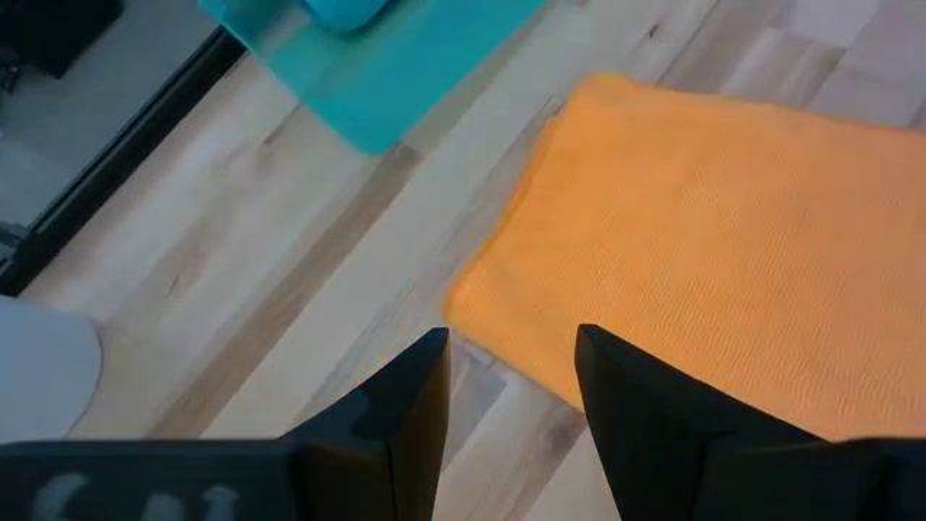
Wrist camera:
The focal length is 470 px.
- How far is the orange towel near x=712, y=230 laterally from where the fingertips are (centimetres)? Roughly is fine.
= 12 right
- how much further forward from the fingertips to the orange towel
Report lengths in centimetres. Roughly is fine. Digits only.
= 15
